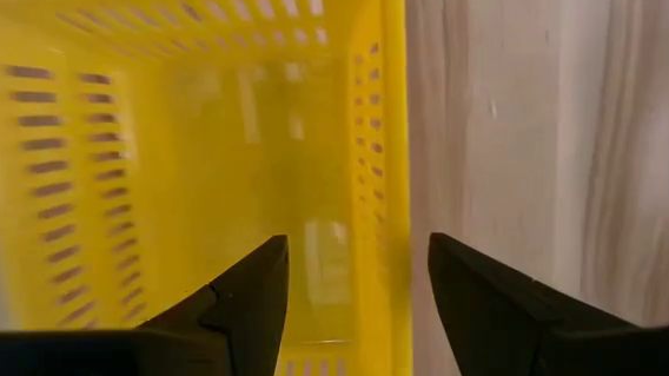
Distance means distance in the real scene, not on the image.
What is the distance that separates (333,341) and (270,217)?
6.2cm

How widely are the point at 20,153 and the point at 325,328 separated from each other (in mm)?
128

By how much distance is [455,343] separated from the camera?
0.09 meters

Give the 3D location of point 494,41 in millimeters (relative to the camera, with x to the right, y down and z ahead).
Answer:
(62, -57, 148)

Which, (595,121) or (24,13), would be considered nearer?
(24,13)

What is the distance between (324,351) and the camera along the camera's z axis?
16.8 centimetres

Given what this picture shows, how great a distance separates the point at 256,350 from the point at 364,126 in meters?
0.08

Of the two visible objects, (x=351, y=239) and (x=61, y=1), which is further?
(x=351, y=239)

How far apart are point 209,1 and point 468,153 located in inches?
4.31

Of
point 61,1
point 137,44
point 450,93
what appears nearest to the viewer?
point 61,1

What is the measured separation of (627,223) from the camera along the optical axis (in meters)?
0.16

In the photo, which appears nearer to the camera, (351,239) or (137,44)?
(137,44)

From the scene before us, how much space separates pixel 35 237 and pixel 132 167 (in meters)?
0.04

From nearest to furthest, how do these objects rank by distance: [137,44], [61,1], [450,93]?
[61,1]
[137,44]
[450,93]

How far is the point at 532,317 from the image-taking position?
0.06 meters

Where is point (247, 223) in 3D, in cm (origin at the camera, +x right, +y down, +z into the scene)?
(-3.6, 1.5, 15.9)

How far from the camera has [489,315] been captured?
7.5 cm

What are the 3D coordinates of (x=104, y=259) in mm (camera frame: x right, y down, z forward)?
(-86, 27, 141)

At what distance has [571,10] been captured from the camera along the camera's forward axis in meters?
0.14

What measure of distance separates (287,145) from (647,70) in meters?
0.14

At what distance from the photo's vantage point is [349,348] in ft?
0.55

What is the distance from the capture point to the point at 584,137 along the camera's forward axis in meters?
0.15

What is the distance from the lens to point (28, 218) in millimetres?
114
